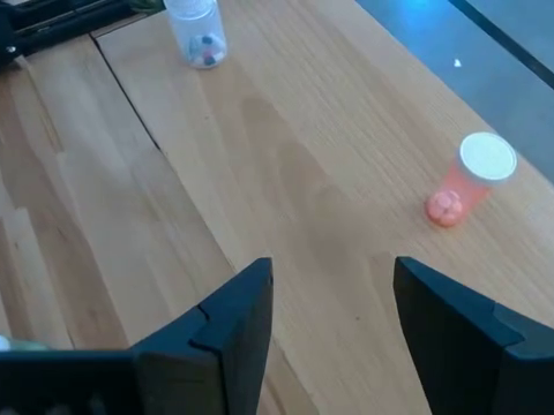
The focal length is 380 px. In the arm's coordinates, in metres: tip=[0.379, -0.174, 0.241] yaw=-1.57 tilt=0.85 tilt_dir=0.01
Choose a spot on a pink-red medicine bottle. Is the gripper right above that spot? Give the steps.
Pink-red medicine bottle: at (483, 168)
Where the gripper would land: (327, 333)
Error right in the image ≈ 0.070 m
Error up in the image ≈ 0.061 m
Image right, in the arm's axes = (cos(yaw), sin(yaw)) = (cos(-1.57), sin(-1.57)) = (0.001, -1.000)
Image up, in the arm's axes = (-sin(yaw), cos(yaw)) = (1.000, 0.001)
Move = error right × image right + error up × image up = 0.070 × (0.001, -1.000) + 0.061 × (1.000, 0.001) = (0.061, -0.070) m
Target = tip + move = (0.379, -0.174) + (0.061, -0.070) = (0.440, -0.244) m
Length of the move = √(0.061² + (-0.070)²) = 0.093 m
Lined up (within 0.02 m)? 0.093 ≥ 0.02, so no
